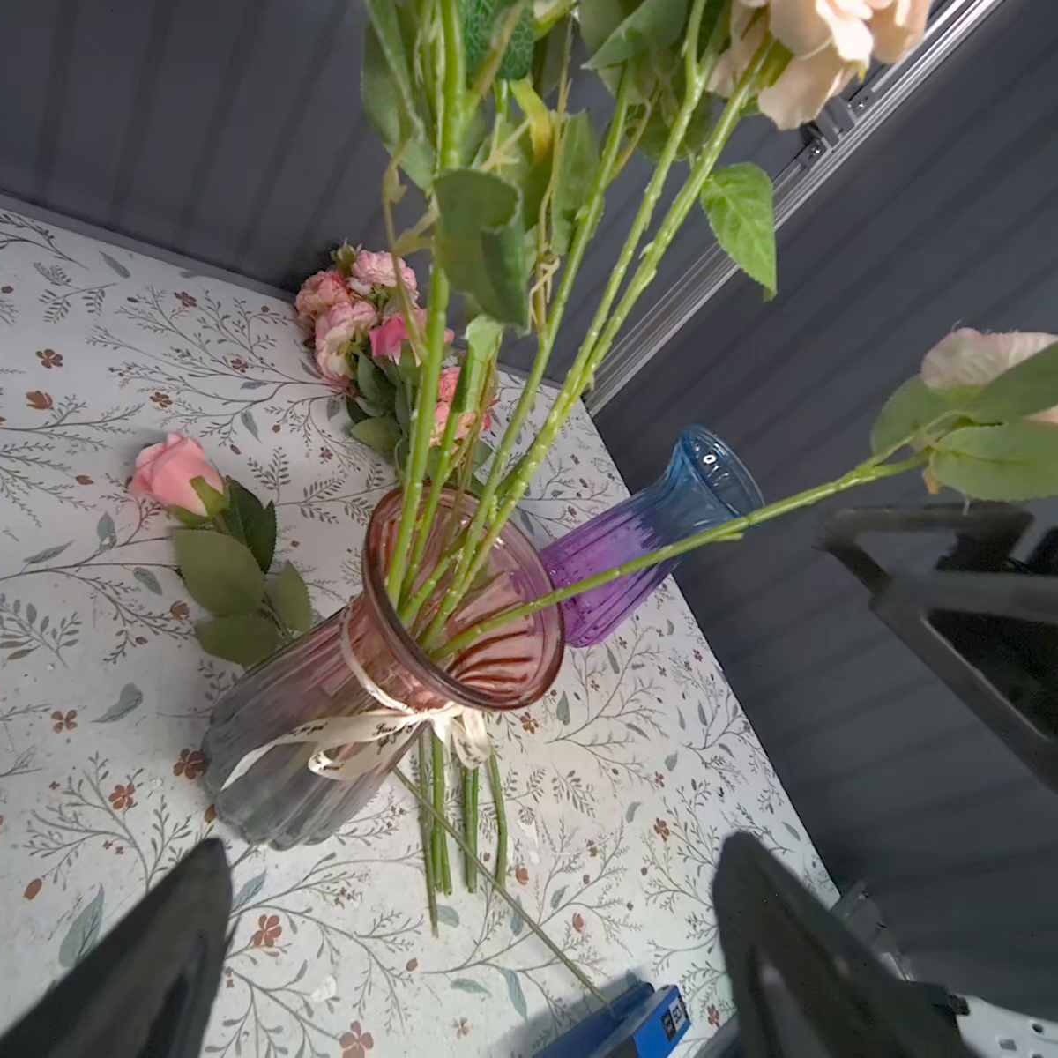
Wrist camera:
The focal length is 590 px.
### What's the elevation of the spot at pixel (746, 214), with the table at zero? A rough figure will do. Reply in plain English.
Its height is 36 cm.

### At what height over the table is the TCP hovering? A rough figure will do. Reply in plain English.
I'd estimate 29 cm.

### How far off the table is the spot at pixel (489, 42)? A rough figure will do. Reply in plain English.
It's 34 cm up.

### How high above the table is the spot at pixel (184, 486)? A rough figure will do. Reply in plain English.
Its height is 4 cm.

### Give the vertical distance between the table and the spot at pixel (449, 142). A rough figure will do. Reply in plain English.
Its height is 32 cm.

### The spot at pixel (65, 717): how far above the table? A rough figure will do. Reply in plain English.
Its height is 0 cm.

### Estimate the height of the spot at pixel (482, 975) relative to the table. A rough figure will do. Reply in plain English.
Its height is 0 cm.

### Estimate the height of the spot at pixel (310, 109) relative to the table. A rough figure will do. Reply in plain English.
Its height is 16 cm.

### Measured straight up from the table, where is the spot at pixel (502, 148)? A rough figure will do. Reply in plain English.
It's 33 cm up.

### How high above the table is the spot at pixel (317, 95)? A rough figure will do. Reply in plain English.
It's 17 cm up.

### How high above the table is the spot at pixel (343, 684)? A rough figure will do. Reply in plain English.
It's 15 cm up.

